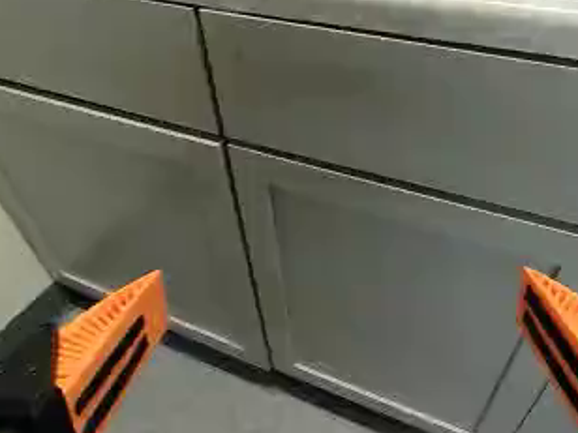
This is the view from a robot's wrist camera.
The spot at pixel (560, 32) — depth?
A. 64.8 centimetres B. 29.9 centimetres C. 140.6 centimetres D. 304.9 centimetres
B

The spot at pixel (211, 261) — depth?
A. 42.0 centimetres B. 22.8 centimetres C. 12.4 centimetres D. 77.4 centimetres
D

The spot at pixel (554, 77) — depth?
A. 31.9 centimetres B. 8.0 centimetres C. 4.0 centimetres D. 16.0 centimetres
A

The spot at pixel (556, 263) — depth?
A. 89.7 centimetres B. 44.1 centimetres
B

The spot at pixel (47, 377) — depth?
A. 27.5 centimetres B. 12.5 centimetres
B

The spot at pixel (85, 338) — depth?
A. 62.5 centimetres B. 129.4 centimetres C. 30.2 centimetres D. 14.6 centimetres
D

